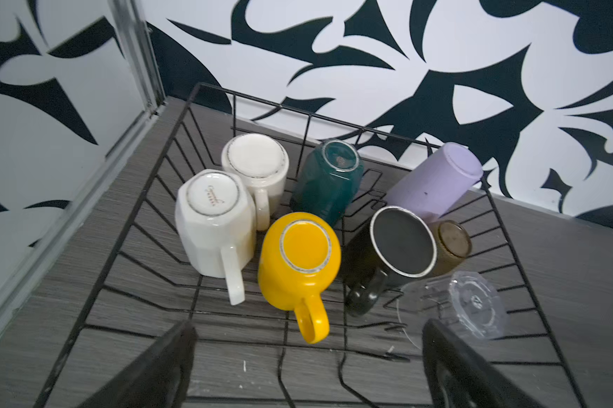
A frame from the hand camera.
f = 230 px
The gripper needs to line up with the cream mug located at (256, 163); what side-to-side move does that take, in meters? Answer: Looks like 0.056 m left.
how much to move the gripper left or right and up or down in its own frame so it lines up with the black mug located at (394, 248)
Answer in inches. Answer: Shift 3.7 in right and 2.4 in down.
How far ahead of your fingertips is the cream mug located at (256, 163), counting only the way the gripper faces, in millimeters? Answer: Estimated 202 mm.
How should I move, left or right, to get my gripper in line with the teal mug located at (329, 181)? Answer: Right for the teal mug located at (329, 181).
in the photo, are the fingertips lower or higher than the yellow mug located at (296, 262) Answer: In the photo, the fingertips appear lower than the yellow mug located at (296, 262).
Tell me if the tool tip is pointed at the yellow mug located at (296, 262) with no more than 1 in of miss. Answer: nope
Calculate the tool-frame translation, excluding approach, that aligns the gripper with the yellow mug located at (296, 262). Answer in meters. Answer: Go 0.007 m left and 0.054 m down.
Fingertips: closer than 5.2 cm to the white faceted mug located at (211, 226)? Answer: nope
